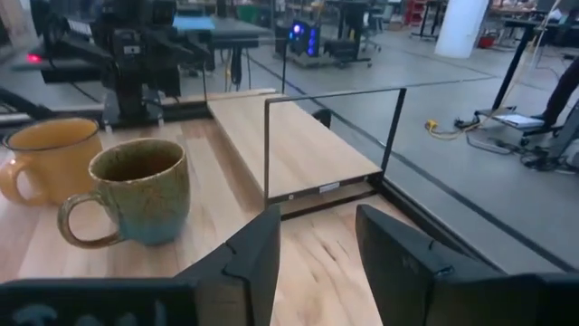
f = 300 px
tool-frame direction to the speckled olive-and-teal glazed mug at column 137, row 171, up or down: Down.
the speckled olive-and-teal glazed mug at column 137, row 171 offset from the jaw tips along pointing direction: 25.7 centimeters.
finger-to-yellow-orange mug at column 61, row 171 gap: 43.6 centimeters.
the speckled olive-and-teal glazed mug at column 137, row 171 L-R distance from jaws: Left by 20.9 centimeters.
